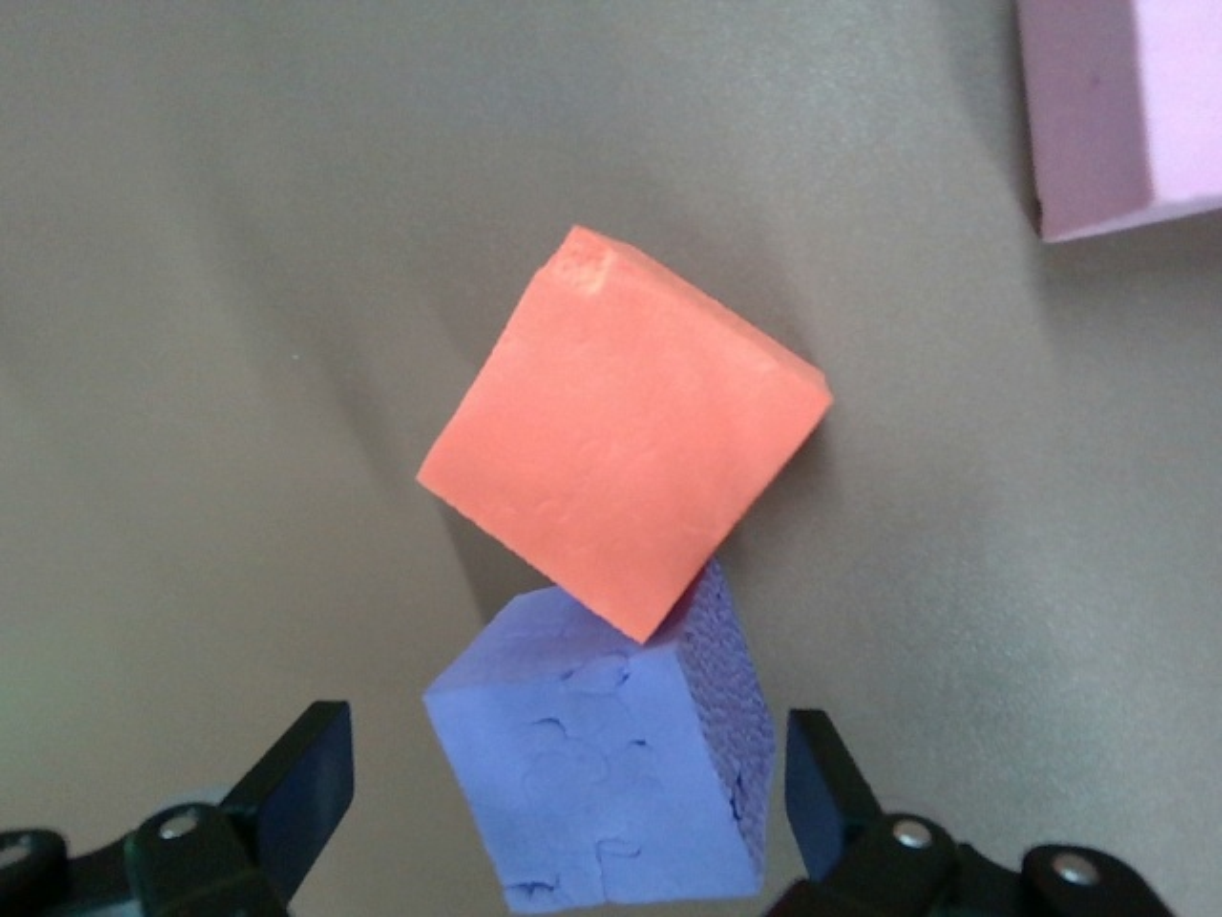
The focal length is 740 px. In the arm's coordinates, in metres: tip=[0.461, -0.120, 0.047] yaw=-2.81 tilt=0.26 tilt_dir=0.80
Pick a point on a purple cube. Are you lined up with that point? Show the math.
Purple cube: pixel (602, 772)
Spot straight below the gripper: (570, 746)
Error right in the image ≈ 0.008 m
Error up in the image ≈ -0.002 m
Image right, in the arm's axes = (cos(yaw), sin(yaw)) = (cos(-2.81), sin(-2.81)) = (-0.946, -0.326)
Image up, in the arm's axes = (-sin(yaw), cos(yaw)) = (0.326, -0.946)
Move = error right * image right + error up * image up = 0.008 * (-0.946, -0.326) + (-0.002) * (0.326, -0.946) = (-0.008, -0.001) m
Target = tip + move = (0.461, -0.120) + (-0.008, -0.001) = (0.453, -0.121) m
Length of the move = sqrt((-0.008)^2 + (-0.001)^2) = 0.008 m
Lined up (within 0.02 m)? 0.008 < 0.02, so yes
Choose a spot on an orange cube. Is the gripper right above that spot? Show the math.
Orange cube: pixel (619, 449)
Spot straight below the gripper: (570, 746)
Error right in the image ≈ 0.014 m
Error up in the image ≈ 0.069 m
Image right, in the arm's axes = (cos(yaw), sin(yaw)) = (cos(-2.81), sin(-2.81)) = (-0.946, -0.326)
Image up, in the arm's axes = (-sin(yaw), cos(yaw)) = (0.326, -0.946)
Move = error right * image right + error up * image up = 0.014 * (-0.946, -0.326) + 0.069 * (0.326, -0.946) = (0.009, -0.070) m
Target = tip + move = (0.461, -0.120) + (0.009, -0.070) = (0.470, -0.190) m
Length of the move = sqrt(0.009^2 + (-0.070)^2) = 0.071 m
Lined up (within 0.02 m)? 0.071 >= 0.02, so no
